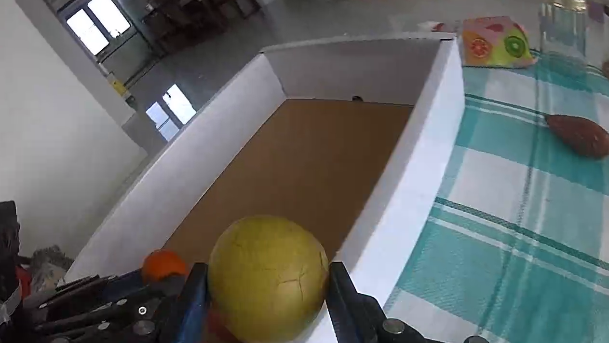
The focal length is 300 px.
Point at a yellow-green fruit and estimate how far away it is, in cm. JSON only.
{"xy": [268, 270], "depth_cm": 10.0}
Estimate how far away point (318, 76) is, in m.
0.399
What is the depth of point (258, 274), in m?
0.099
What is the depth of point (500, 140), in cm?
24.7
